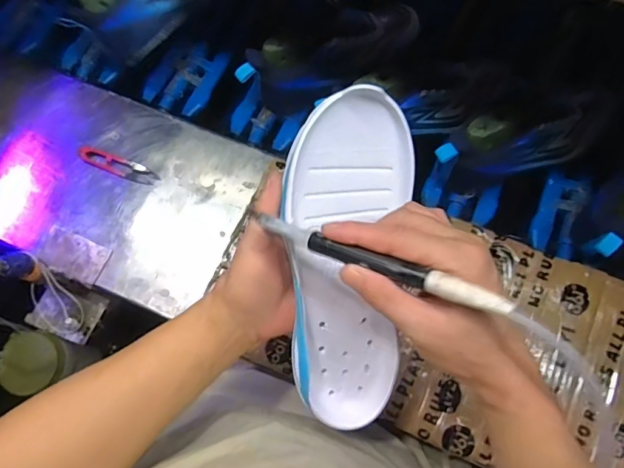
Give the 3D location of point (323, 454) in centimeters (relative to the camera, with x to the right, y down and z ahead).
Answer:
(0.9, 17.1, 37.2)

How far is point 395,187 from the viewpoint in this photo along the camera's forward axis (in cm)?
37.4

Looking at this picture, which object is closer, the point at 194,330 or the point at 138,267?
the point at 194,330

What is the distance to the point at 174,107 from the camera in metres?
0.665

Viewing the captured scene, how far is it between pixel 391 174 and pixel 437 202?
0.861 ft

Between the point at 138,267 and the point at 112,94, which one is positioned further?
the point at 112,94

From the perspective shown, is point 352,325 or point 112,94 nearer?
point 352,325

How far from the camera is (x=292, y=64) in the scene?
1.948 ft

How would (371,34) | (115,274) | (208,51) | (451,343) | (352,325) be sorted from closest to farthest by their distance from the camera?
(451,343) < (352,325) < (115,274) < (371,34) < (208,51)

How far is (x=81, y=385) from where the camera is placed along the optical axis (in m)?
0.361

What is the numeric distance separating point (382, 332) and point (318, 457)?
10.8cm

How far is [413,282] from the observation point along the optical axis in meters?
0.283

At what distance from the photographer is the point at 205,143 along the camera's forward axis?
0.608 m

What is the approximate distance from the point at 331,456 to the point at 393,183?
0.218 m

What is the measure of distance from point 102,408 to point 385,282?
23.1cm

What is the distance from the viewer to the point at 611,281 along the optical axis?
52.5 centimetres

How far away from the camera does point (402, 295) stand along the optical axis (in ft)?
0.944

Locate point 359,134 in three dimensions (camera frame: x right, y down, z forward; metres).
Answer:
(0.036, -0.074, 0.357)

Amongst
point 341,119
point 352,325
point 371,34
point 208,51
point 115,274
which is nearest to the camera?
point 341,119

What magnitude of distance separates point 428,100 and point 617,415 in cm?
39.7

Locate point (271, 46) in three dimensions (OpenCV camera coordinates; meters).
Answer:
(-0.049, -0.225, 0.574)

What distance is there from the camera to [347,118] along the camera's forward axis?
0.349 meters

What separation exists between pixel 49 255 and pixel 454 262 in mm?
491
